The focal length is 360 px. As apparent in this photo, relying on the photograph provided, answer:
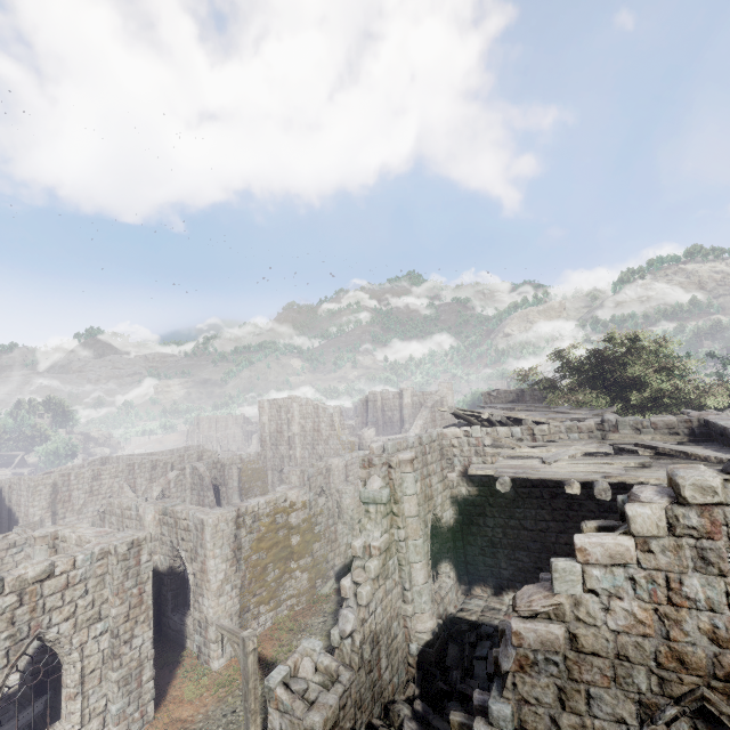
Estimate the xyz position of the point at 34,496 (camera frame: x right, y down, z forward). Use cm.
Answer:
(-2546, 1016, 2814)

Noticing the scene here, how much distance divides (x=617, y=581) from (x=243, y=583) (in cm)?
1644

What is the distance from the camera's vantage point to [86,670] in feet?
38.1

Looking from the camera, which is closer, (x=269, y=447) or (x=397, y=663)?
(x=397, y=663)

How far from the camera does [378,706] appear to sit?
9.29 metres

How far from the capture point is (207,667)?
15.2 metres

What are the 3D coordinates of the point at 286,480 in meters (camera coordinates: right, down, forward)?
(-5.81, 8.60, 27.12)

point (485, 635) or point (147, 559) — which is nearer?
point (485, 635)

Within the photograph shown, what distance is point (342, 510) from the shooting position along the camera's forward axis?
24.1 m

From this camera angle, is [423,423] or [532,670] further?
[423,423]

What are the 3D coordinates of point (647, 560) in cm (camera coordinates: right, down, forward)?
(386, 267, 498)

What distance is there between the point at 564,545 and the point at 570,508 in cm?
146

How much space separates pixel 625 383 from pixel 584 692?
79.2 ft

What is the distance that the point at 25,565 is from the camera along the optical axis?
11008mm

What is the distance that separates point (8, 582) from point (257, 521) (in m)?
9.07

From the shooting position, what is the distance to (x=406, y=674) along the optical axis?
10672 millimetres

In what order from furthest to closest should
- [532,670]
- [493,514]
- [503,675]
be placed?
1. [493,514]
2. [503,675]
3. [532,670]

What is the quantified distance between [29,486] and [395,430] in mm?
33881

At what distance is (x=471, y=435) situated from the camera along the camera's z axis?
52.2 ft

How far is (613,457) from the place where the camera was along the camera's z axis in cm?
989

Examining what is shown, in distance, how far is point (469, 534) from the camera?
51.9 feet

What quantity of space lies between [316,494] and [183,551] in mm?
12486

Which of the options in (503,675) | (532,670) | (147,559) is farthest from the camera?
(147,559)
